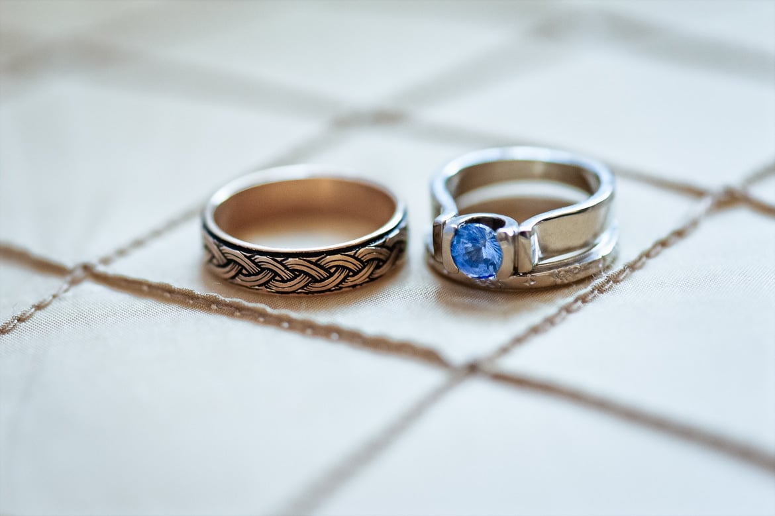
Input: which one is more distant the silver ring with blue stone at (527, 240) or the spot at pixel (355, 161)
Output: the spot at pixel (355, 161)
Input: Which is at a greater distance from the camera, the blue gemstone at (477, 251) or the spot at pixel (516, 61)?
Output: the spot at pixel (516, 61)
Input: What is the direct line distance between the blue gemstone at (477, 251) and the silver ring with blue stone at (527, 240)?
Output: about 6 millimeters
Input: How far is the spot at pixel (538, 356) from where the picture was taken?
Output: about 136 millimeters
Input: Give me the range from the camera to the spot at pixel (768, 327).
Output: about 138 millimeters
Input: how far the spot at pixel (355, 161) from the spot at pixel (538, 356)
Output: about 59 millimeters
